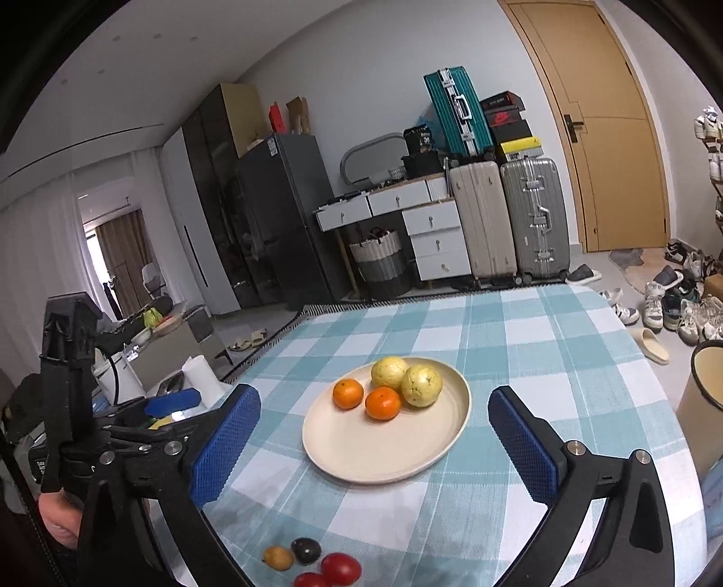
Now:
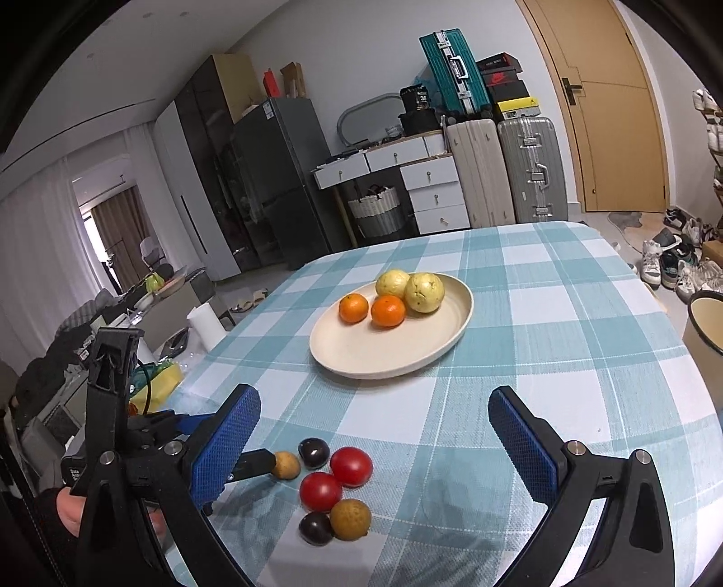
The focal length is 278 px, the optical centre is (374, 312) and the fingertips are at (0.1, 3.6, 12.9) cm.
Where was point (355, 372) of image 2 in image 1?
[346, 475]
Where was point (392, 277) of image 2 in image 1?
[388, 367]
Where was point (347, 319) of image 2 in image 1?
[341, 406]
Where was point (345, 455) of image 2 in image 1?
[336, 560]
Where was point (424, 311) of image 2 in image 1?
[420, 406]
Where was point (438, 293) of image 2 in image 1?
[435, 389]
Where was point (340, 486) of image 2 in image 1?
[331, 585]
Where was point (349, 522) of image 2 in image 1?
out of view
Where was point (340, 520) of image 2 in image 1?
out of view
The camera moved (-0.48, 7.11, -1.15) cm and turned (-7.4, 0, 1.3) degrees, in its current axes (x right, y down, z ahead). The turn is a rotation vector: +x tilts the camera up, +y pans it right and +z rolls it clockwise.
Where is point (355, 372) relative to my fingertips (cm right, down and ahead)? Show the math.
Match in image 1: (346, 475)
Lens distortion: too large to triangulate
Depth by eye ≈ 26.9 cm
Right of the camera = (x - centre x) · depth / focal length = (355 - 374) · 26.9 / 278 = -1.8 cm
Down from the camera = (y - centre y) · depth / focal length = (372 - 312) · 26.9 / 278 = 5.8 cm
From the fingertips = (right, down, depth) - fingertips = (-1.8, 5.8, 26.9) - (0.1, 3.6, 12.9) = (-1.9, 2.2, 14.0) cm
If I closed now, would that point be between the fingertips? no
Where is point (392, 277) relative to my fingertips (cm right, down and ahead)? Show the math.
Match in image 1: (388, 367)
Lens distortion: small
Corrected for the turn = (388, 367) rotated by (7.4, 0, -1.3) degrees = (389, 330)
Disparity in y = 330 - 277 = 53 px
Pixels from centre = 330 - 312 = 18 px
Depth = (focal length · move down - pixels from centre · move ahead) / disparity = (278 · 7.11 - 18 · (-1.15)) / 53 = (1976.58 - (-20.7)) / 53 = 1997.28 / 53 = 37.7 cm
Right of the camera = (x - centre x) · depth / focal length = (392 - 374) · 37.7 / 278 = 2.4 cm
Down from the camera = (y - centre y) · depth / focal length = (277 - 312) · 37.7 / 278 = -4.7 cm
From the fingertips = (right, down, depth) - fingertips = (2.4, -4.7, 37.7) - (0.1, 3.6, 12.9) = (2.3, -8.3, 24.8) cm
If I closed now, would that point be between the fingertips? no
